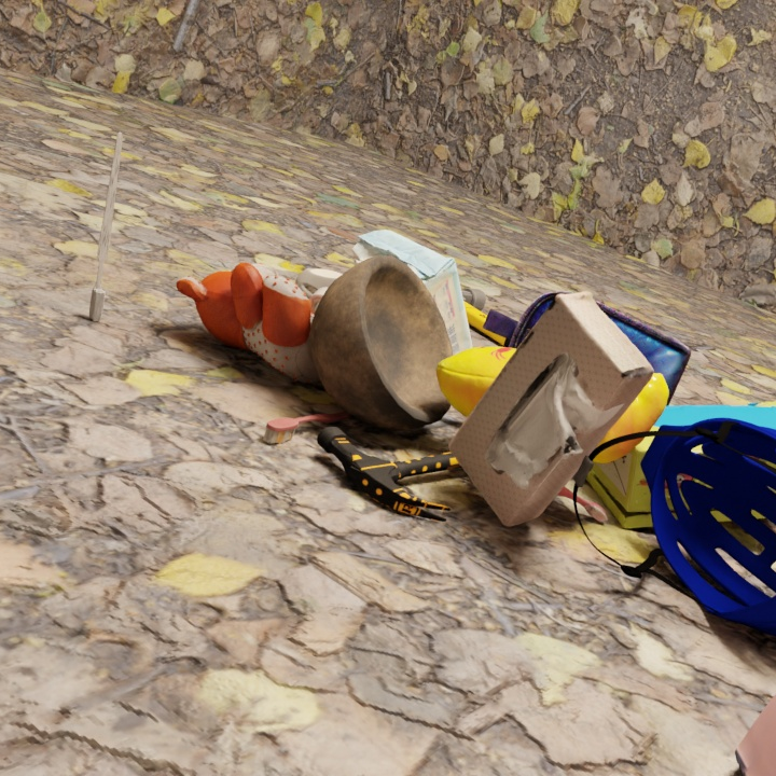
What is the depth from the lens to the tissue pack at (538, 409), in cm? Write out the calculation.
Edges: (614, 322), (483, 499)
Actual span across the line of sight ≈ 17.0 cm
Span in pixels = √((614 - 483)² + (499 - 322)²) = 220 px
Focal length ≈ 990 px
Distance = focal length × actual span / span in pixels = 990 × 17.0 / 220 = 76.5 cm
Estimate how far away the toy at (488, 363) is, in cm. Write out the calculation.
Edges: (436, 370), (664, 409)
Actual span across the line of sight ≈ 20.6 cm
Span in pixels = √((664 - 436)² + (409 - 370)²) = 231 px
Distance = focal length × actual span / span in pixels = 990 × 20.6 / 231 = 88.3 cm
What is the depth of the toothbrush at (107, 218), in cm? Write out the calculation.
Edges: (122, 132), (94, 322)
Actual span across the line of sight ≈ 17.7 cm
Span in pixels = √((122 - 94)² + (322 - 132)²) = 192 px
Distance = focal length × actual span / span in pixels = 990 × 17.7 / 192 = 91.3 cm
